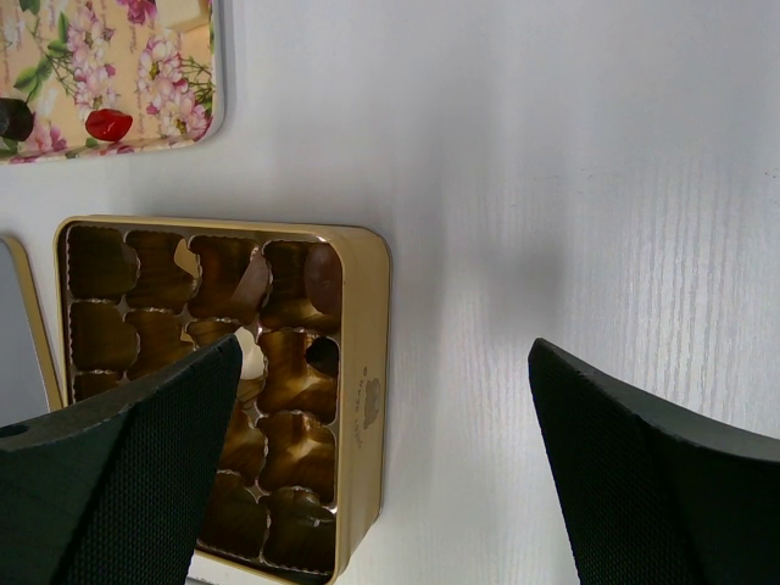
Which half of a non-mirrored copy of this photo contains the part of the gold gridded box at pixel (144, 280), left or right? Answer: left
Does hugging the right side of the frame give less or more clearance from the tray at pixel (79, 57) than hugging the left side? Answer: more
